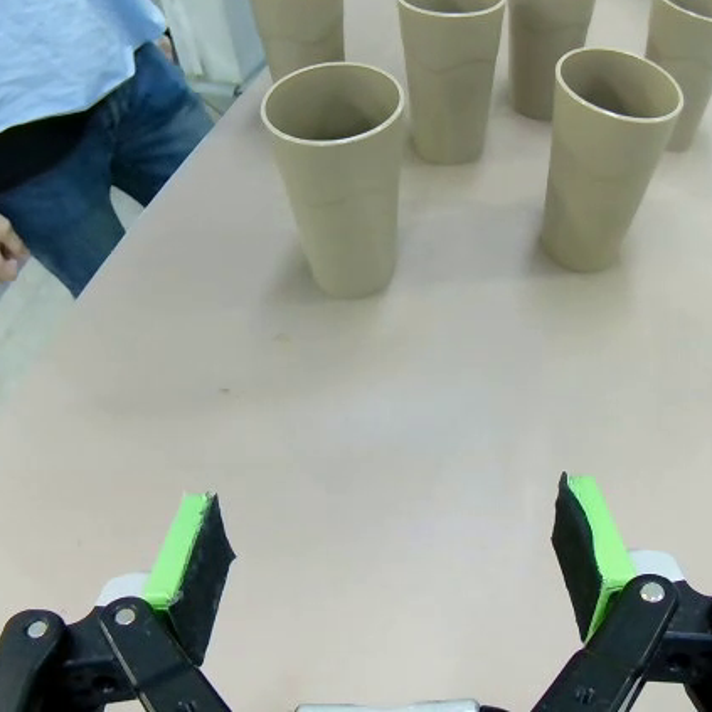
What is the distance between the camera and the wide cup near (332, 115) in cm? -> Around 41.1 centimetres
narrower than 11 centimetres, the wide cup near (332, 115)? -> Yes
